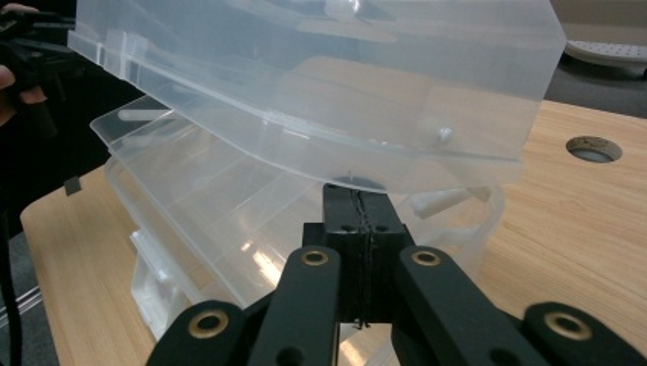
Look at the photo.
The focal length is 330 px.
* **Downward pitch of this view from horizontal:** 40 deg
